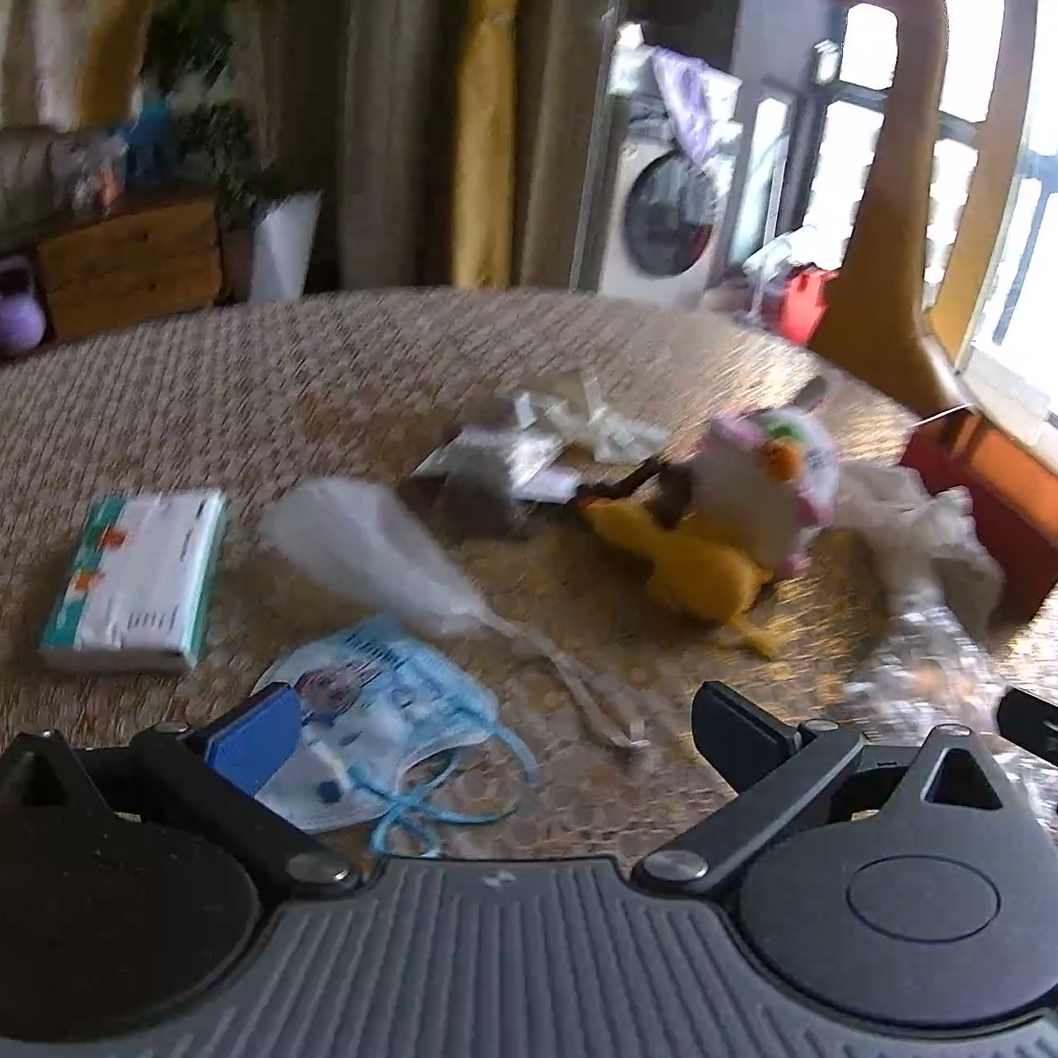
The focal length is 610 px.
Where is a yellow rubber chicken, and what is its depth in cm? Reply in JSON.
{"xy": [704, 577], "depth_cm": 29.3}
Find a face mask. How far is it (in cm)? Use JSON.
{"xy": [383, 703], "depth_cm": 23.6}
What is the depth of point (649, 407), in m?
0.481
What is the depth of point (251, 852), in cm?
6.1
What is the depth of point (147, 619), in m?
0.243
